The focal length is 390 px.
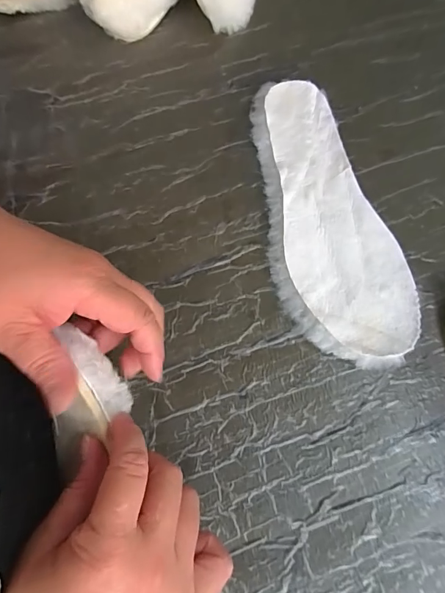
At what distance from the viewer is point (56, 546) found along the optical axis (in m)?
0.193

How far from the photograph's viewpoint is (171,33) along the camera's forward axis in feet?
1.288

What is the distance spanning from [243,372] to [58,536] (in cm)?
15.8

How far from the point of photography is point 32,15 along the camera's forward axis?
0.392 metres

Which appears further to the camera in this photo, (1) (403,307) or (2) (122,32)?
(2) (122,32)

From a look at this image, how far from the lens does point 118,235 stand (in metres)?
0.333

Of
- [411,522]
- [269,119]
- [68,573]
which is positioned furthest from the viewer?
[269,119]

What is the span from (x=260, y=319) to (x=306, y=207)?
0.103m

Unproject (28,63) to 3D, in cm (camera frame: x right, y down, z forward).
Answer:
(-19.1, -23.2, 38.0)

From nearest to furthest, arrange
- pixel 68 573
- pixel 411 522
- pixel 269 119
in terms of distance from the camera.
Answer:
pixel 68 573 → pixel 411 522 → pixel 269 119

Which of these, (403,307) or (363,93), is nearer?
(403,307)

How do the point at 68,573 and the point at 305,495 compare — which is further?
the point at 305,495

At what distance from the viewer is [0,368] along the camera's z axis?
0.216 meters

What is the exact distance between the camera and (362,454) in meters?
0.291

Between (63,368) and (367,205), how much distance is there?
0.859 ft

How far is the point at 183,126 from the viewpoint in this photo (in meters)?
0.364

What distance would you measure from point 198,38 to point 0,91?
0.201 metres

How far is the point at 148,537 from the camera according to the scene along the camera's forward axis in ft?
0.621

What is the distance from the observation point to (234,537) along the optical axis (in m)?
0.276

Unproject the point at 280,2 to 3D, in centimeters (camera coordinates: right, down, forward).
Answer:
(6.3, -31.7, 40.6)

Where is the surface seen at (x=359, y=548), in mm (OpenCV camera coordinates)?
(96, 174, 274)

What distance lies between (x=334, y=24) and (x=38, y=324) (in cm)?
41.5

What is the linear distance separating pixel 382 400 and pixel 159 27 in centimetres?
41.5
